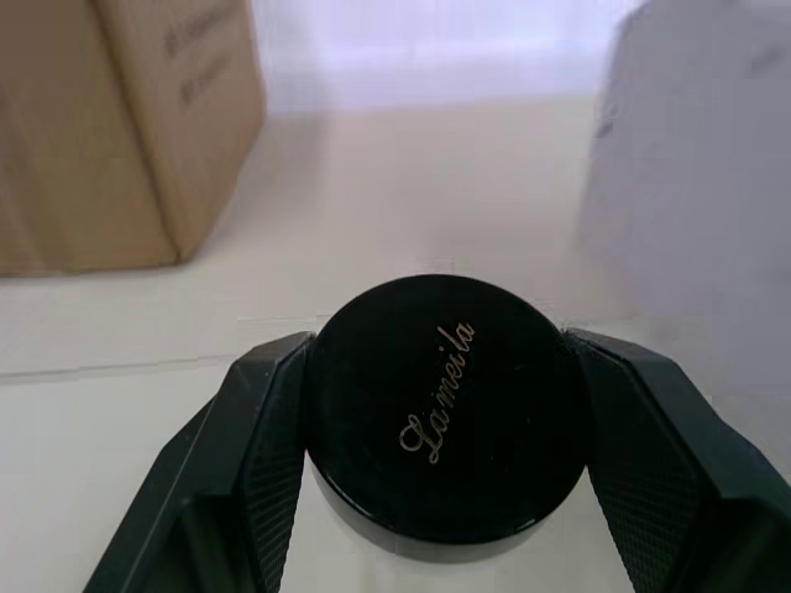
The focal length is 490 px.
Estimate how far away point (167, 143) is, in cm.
26.7
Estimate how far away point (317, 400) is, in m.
0.078
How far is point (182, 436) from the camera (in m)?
0.063
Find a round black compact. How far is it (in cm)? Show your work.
Pixel: (446, 408)
Edge pixels: (305, 410), (587, 410)
Apparent size = 587 − 305 = 282 px
Physical size ≈ 4.6 cm
Distance = focal length × physical size / apparent size = 490 × 4.6 / 282 = 8.0 cm
